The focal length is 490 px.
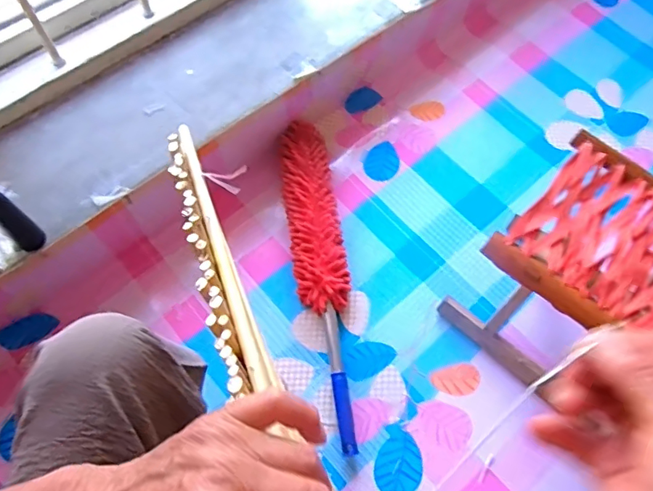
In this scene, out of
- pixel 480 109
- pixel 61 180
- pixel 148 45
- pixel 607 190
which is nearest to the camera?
pixel 607 190

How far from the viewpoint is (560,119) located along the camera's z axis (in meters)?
0.962

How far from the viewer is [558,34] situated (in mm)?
1049

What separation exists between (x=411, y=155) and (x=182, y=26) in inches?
18.22

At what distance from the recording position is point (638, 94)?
3.218 feet

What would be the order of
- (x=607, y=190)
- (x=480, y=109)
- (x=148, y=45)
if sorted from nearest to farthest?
(x=607, y=190), (x=148, y=45), (x=480, y=109)

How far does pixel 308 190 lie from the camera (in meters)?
0.831

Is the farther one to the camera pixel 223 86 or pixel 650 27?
pixel 650 27

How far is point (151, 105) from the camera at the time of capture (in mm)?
768

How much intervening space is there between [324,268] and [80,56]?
1.667 ft

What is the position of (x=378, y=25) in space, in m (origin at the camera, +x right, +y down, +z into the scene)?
(0.090, -0.380, 0.852)

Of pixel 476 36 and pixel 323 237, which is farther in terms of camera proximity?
pixel 476 36

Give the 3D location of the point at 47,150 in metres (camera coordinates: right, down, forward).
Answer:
(-0.424, -0.144, 0.749)

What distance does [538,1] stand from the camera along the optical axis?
106.8 cm

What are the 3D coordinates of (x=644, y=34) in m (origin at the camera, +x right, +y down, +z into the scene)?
(0.667, -0.441, 1.033)

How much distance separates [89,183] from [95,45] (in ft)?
0.772

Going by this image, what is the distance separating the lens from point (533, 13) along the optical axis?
1.062m

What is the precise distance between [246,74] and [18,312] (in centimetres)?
52.7

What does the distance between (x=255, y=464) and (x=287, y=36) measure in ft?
2.520

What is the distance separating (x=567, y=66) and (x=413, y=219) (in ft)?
1.608

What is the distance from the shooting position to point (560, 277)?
1.885 feet

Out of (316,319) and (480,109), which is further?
(480,109)

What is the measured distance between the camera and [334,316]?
77.5 cm
